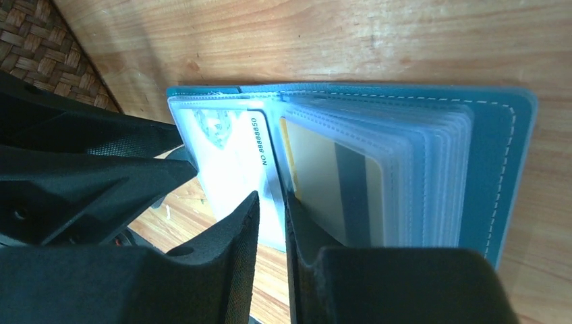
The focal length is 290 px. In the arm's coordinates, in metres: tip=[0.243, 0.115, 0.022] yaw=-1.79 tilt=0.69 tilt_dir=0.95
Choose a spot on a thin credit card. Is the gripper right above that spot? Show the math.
Thin credit card: at (336, 175)
Spot straight below the gripper: (272, 197)
Gap right in the picture ≈ 0.039 m
Gap up in the picture ≈ 0.040 m
Picture right, in the arm's axes = (cos(yaw), sin(yaw)) = (cos(-1.79), sin(-1.79)) = (-0.217, -0.976)
Picture up, in the arm's axes = (-sin(yaw), cos(yaw)) = (0.976, -0.217)
Move = gap right × picture right + gap up × picture up = 0.039 × (-0.217, -0.976) + 0.040 × (0.976, -0.217) = (0.031, -0.047) m
New position = tip + move = (0.243, 0.115) + (0.031, -0.047) = (0.274, 0.068) m
Length of the move = √(0.031² + (-0.047)²) = 0.056 m
Lined up (within 0.02 m)? 0.056 ≥ 0.02, so no
